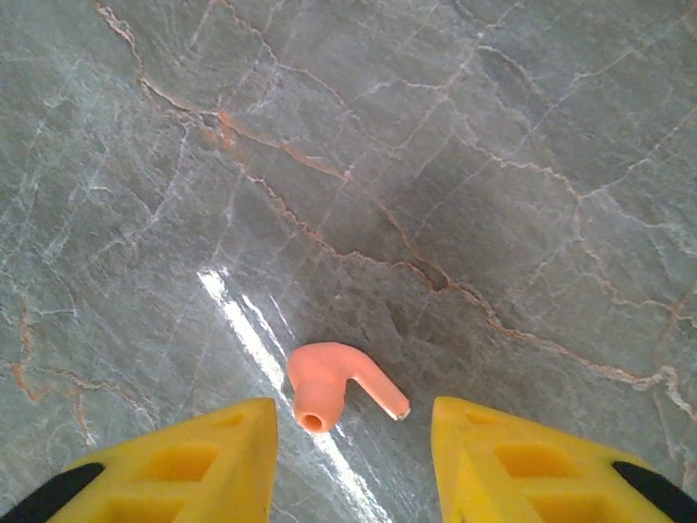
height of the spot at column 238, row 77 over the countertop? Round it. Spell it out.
zero centimetres
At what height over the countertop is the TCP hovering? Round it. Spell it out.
two centimetres
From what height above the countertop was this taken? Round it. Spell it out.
eleven centimetres
